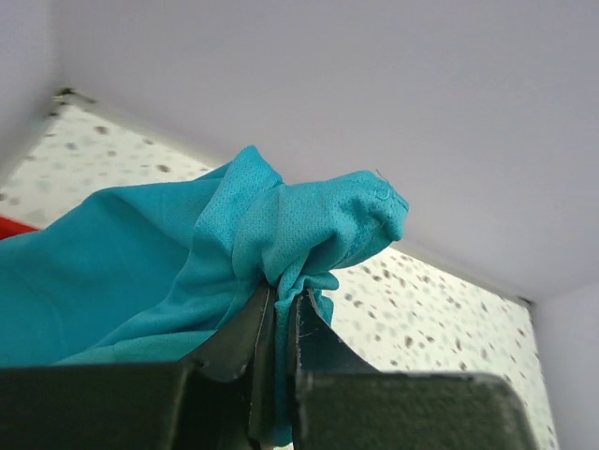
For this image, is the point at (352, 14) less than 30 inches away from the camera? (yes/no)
Yes.
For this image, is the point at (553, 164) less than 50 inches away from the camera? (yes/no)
Yes.
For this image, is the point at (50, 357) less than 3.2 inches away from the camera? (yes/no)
No.
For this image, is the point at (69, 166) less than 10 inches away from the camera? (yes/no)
No.
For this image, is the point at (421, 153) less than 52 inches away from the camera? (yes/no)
Yes.
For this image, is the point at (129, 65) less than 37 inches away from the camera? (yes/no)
Yes.
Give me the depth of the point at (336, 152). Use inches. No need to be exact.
26 inches.
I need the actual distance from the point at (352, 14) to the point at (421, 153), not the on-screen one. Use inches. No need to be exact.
10 inches.
